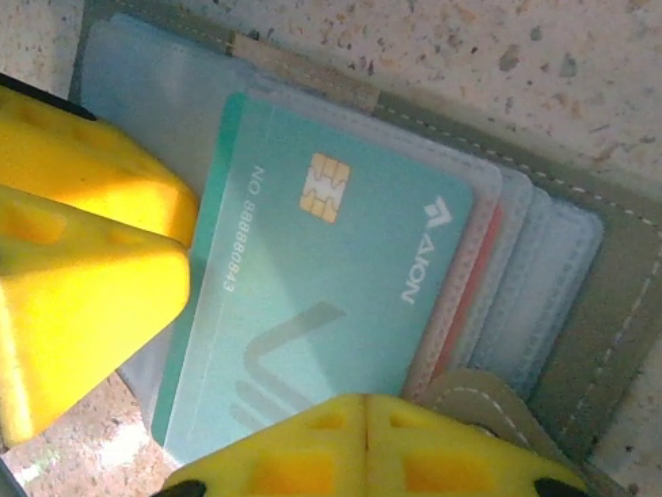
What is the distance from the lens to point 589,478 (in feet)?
0.251

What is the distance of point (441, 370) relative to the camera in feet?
0.289

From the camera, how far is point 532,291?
3.22 inches

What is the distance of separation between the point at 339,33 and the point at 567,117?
0.164 ft

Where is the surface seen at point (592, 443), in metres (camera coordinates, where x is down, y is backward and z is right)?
(0.031, -0.082, 0.041)

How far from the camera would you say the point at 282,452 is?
72 mm

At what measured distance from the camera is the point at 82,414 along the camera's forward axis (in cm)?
18.8

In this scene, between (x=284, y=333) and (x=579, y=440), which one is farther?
(x=284, y=333)

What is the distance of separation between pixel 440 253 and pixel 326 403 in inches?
1.19

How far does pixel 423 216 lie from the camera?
0.279 ft

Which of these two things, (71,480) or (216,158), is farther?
(71,480)

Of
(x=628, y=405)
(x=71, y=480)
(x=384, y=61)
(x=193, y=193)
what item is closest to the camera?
(x=628, y=405)

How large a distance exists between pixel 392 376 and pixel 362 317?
0.038 ft

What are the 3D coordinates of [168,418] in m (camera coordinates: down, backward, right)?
(0.040, -0.128, -0.038)

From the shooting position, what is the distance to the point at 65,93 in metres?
0.179

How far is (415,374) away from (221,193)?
0.170ft

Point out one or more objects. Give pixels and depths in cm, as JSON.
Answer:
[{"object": "teal card", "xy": [333, 288], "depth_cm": 9.7}]

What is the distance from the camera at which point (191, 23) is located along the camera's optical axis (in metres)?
0.135
